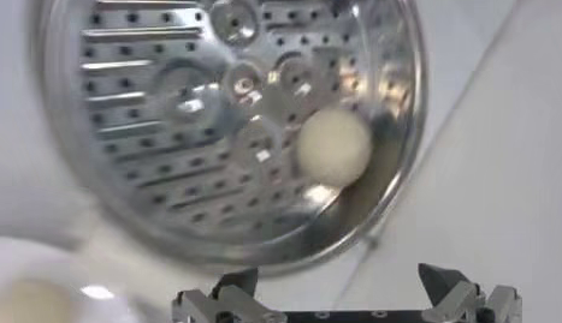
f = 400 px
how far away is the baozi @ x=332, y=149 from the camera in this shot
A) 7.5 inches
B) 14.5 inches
B)
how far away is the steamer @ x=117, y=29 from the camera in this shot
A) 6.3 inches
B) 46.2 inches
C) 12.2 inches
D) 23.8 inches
C)
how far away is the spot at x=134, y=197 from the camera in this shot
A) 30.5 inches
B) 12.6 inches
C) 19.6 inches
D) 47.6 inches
B)
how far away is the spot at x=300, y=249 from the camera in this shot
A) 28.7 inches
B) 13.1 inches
B)
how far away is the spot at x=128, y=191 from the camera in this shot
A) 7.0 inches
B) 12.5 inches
B)
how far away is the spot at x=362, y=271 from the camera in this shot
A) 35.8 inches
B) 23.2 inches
B)
